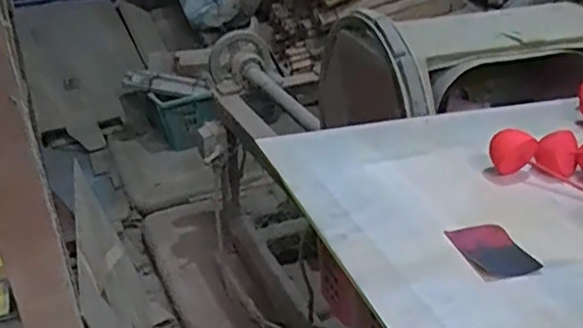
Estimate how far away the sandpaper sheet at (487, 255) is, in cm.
41.0
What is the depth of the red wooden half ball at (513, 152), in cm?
51.5
